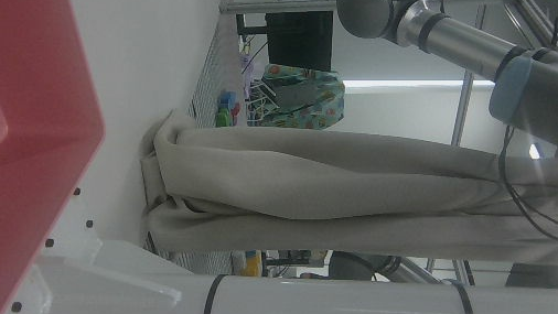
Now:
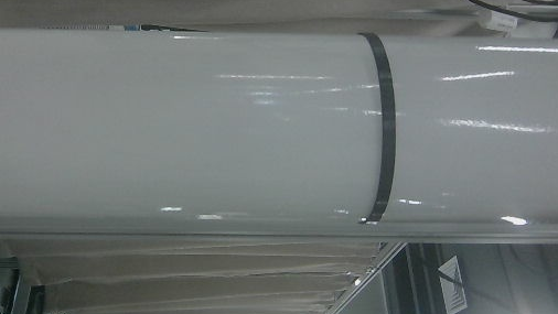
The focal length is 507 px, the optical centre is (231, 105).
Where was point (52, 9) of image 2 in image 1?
[231, 238]
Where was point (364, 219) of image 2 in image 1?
out of view
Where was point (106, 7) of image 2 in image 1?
[268, 237]
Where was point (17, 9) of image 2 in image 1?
[208, 238]
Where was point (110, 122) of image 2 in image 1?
out of view
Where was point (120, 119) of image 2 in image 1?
out of view
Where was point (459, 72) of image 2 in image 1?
[515, 313]
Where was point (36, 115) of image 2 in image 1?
out of view
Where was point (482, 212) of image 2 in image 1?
out of view
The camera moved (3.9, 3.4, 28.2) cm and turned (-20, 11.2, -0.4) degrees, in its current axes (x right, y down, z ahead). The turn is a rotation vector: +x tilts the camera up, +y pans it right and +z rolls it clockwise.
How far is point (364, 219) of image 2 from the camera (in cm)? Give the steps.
Same point in image 1: out of view, so can't triangulate
Depth by eye ≈ 30.3 cm
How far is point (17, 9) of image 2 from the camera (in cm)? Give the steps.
Same point in image 1: (208, 238)
Lens distortion: small
Without the rotation = (208, 238) rotated by (20, -11.2, 0.4) degrees = (107, 58)
Parallax in x = 107 - 17 = 90 px
Pixels from centre = 107 - 231 = -124 px
Depth = (focal length × move right - pixels from centre × move ahead) / parallax = (507 × 3.9 - (-124) × 28.2) / 90 = (1977.3 - (-3496.8)) / 90 = 5474.1 / 90 = 60.8 cm
